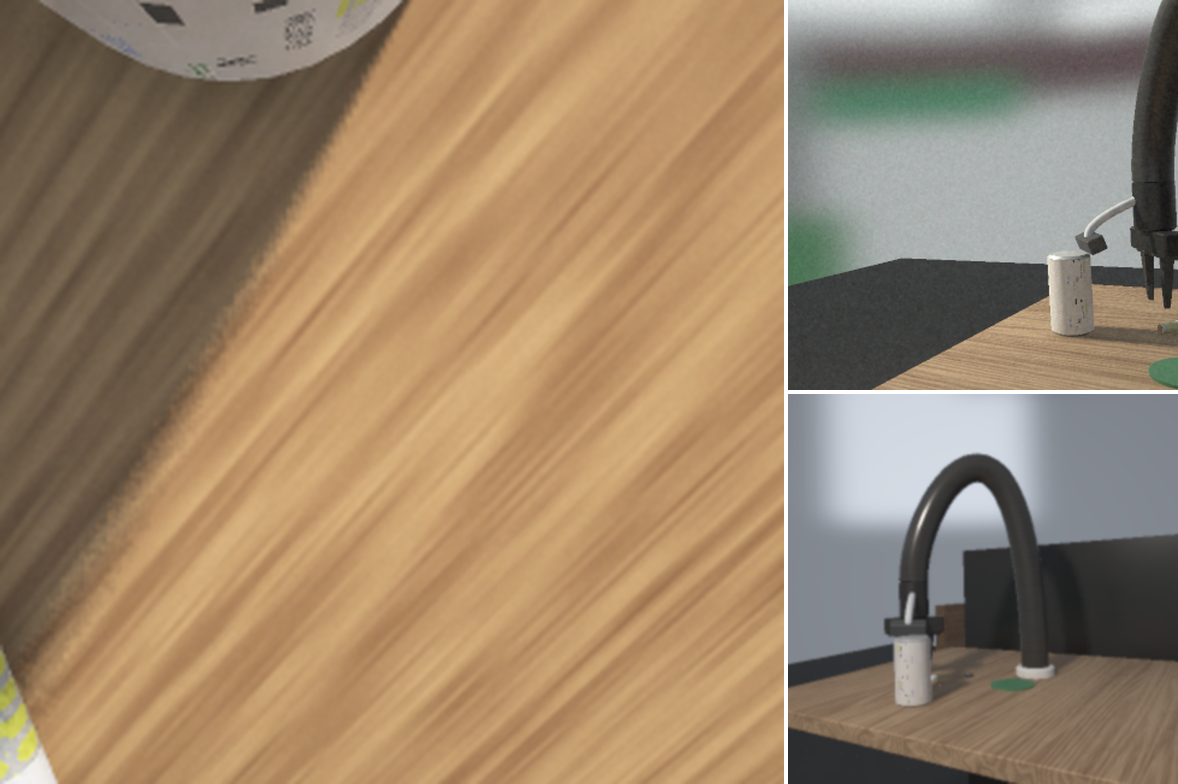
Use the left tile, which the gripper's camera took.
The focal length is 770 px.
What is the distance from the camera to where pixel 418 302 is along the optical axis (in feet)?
0.410

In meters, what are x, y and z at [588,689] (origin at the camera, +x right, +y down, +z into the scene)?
(0.037, 0.059, 0.150)

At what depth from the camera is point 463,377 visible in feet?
0.425

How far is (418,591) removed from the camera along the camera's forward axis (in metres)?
0.140

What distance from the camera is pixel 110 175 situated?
11.3 centimetres

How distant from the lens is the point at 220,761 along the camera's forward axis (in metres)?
0.145

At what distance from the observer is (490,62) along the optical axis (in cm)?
11.7

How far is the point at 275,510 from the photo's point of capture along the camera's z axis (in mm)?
132

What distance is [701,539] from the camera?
144mm

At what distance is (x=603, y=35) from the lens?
0.118 m
